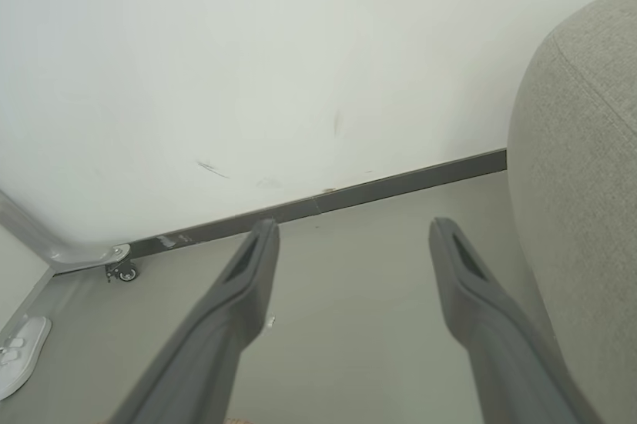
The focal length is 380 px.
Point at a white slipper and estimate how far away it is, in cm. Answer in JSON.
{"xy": [16, 358], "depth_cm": 73.6}
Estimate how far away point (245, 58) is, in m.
0.56
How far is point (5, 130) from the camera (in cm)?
66.7
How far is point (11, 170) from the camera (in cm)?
73.0
